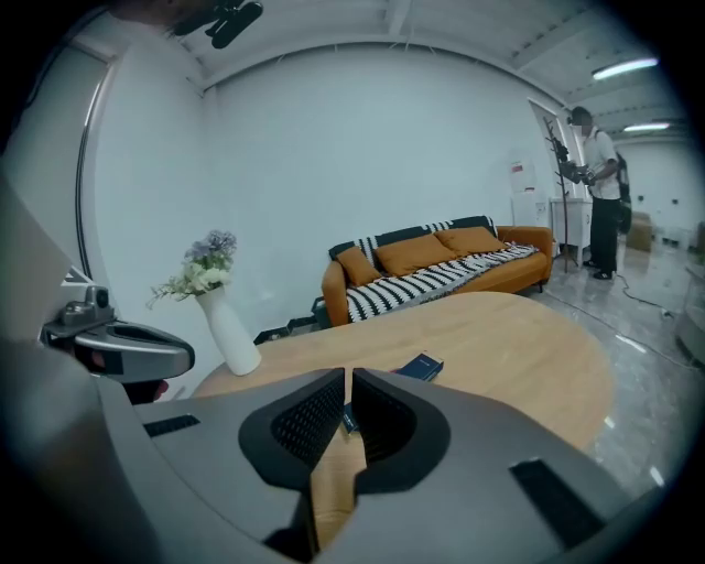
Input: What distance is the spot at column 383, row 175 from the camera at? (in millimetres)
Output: approximately 1194 millimetres
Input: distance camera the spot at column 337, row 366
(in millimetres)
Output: approximately 351 millimetres
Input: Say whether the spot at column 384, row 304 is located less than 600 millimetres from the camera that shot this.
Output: no
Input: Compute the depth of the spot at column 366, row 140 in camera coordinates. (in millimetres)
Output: approximately 1094 millimetres
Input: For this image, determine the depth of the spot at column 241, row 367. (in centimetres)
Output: approximately 37.2 centimetres
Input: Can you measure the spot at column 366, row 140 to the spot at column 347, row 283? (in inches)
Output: approximately 46.7 inches
